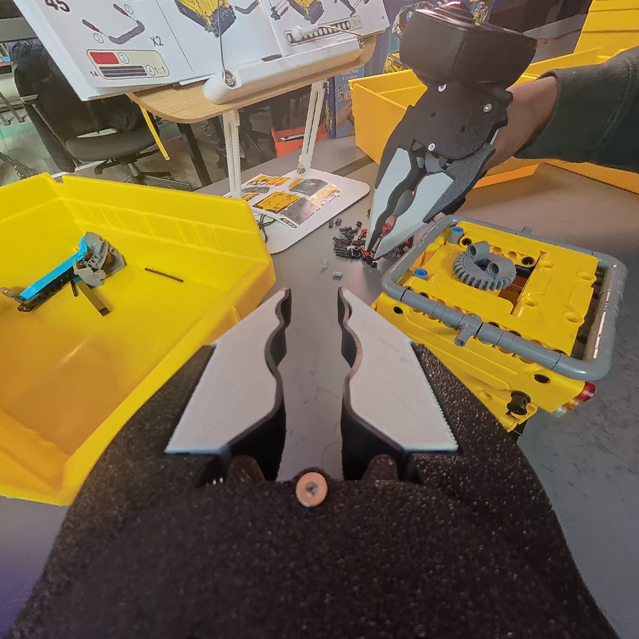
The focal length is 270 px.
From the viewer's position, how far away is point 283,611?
38 mm

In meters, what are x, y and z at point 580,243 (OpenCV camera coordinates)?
(0.293, -0.085, 0.300)

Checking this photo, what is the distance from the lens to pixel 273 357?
0.096 m

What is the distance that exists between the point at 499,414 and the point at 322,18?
0.406 meters

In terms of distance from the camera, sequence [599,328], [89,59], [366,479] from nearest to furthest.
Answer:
[366,479], [599,328], [89,59]

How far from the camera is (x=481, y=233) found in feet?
0.512

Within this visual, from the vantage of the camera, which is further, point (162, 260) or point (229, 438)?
point (162, 260)

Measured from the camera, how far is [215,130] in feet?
5.224

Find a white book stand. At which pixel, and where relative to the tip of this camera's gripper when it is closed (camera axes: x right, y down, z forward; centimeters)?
[349, 192], offset (4.8, -18.5, 26.7)

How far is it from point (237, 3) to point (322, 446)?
36.5 cm

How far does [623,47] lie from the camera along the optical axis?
48.2cm

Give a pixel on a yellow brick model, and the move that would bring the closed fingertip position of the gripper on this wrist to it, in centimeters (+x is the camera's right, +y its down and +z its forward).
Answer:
[484, 311], offset (7.2, 1.1, -3.5)

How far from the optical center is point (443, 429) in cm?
6.8

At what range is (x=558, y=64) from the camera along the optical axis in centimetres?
44.9

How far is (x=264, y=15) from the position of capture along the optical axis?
0.242 metres

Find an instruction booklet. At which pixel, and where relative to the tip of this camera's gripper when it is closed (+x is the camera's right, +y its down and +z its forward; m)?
(155, 38), offset (-0.121, -0.194, 0.046)

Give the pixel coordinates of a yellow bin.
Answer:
(145, 345)

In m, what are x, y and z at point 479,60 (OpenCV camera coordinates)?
(0.097, -0.158, 0.163)

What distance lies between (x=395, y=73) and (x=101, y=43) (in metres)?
0.494

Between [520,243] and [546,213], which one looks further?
[546,213]

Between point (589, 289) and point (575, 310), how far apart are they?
0.017 metres
